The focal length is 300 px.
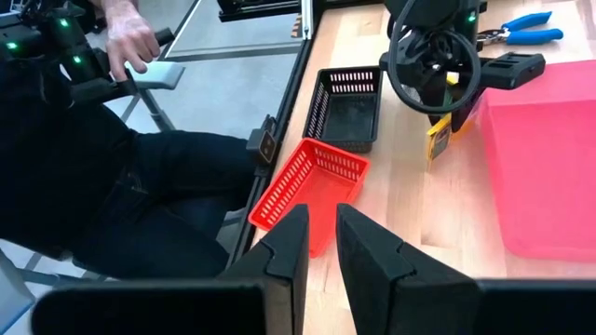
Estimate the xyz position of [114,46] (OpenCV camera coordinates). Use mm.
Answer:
(-275, -179, 451)

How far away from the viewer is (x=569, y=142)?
407 millimetres

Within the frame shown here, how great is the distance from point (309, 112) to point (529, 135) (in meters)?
0.32

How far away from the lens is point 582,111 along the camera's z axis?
16.71 inches

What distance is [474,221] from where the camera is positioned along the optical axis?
388 mm

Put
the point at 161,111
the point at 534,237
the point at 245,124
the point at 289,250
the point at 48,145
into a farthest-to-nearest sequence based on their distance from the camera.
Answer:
1. the point at 245,124
2. the point at 161,111
3. the point at 48,145
4. the point at 534,237
5. the point at 289,250

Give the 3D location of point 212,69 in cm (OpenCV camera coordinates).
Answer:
(-60.9, -70.3, 219.4)

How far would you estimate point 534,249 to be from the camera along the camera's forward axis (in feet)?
1.14

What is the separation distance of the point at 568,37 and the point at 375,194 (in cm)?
42.2

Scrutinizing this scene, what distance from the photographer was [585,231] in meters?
0.35

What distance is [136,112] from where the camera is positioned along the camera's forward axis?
2155 mm

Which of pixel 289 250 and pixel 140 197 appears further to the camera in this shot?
pixel 140 197

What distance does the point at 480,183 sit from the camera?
1.351ft

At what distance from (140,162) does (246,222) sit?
0.51 metres

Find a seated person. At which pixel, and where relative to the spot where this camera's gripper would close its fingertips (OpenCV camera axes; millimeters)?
[113, 167], offset (-494, -12, 681)

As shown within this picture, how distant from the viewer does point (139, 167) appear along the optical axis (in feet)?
2.70

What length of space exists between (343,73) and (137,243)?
0.64 meters

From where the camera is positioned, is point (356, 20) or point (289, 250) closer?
point (289, 250)
